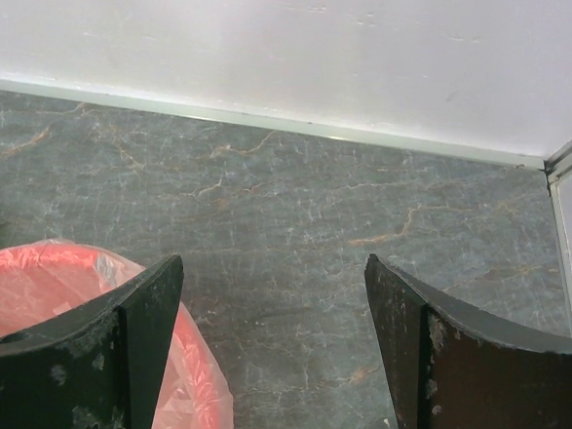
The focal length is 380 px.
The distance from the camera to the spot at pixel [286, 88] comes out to fifty-six centimetres.
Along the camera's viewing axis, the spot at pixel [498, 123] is fifty-six centimetres out.
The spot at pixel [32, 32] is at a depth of fifty-two centimetres.
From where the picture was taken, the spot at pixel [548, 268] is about fifty-two centimetres away.
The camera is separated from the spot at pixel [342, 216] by fifty-three centimetres.
